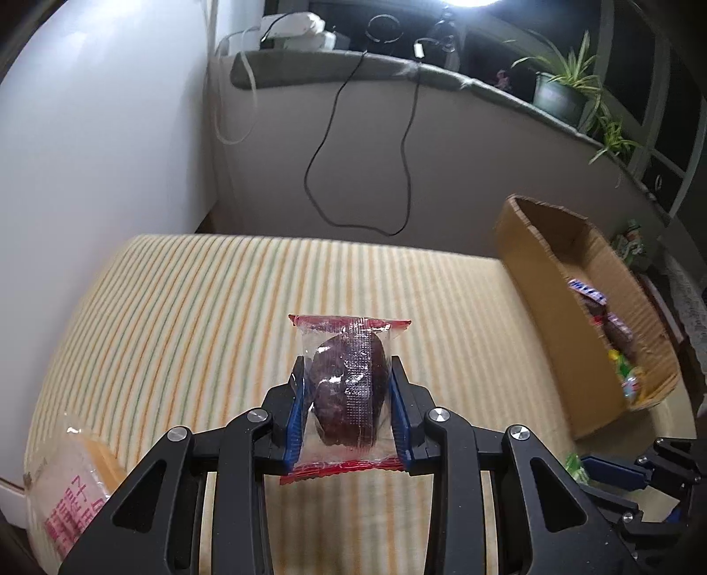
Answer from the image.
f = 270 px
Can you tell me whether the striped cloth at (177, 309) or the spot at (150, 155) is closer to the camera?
The striped cloth at (177, 309).
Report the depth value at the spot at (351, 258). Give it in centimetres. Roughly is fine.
24 centimetres.
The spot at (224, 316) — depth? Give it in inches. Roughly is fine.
7 inches.
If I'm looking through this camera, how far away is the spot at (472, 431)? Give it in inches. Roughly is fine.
3 inches.
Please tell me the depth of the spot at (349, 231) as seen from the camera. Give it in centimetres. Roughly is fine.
59 centimetres.
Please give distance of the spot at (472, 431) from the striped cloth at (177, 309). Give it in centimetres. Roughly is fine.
20 centimetres.
